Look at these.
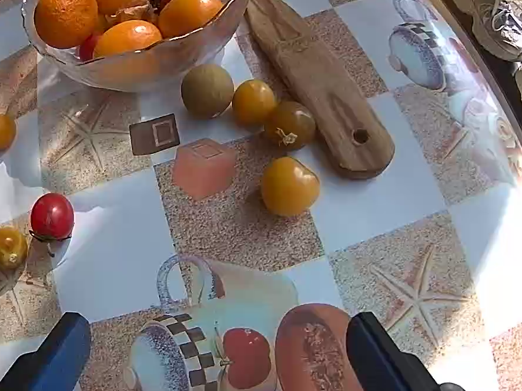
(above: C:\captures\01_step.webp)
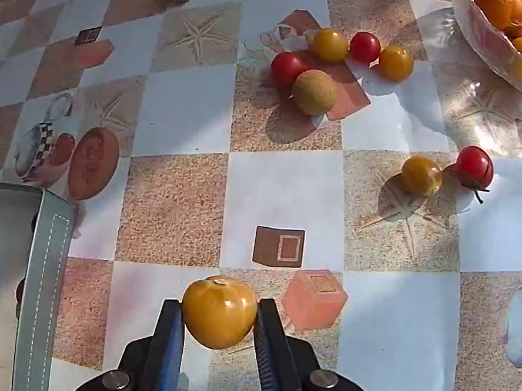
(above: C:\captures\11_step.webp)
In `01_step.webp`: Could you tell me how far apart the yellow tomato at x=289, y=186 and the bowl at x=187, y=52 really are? I get 7.4 cm.
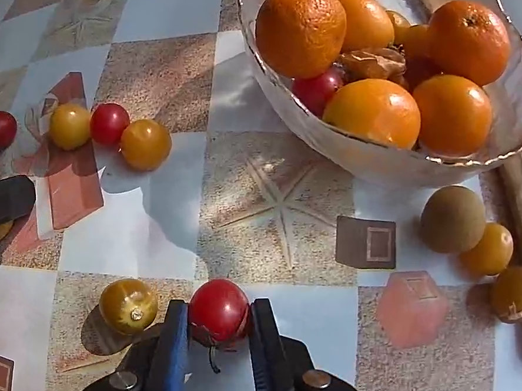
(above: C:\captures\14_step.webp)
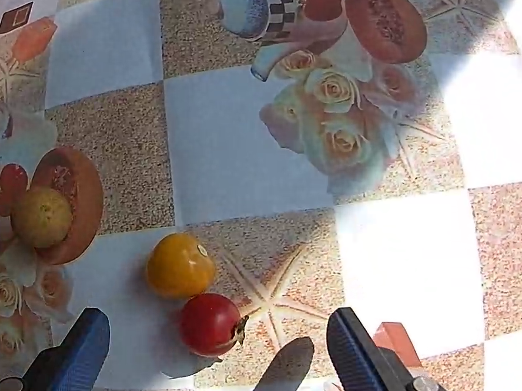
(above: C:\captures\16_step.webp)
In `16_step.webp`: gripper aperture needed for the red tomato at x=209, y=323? Around 2.3 cm across.
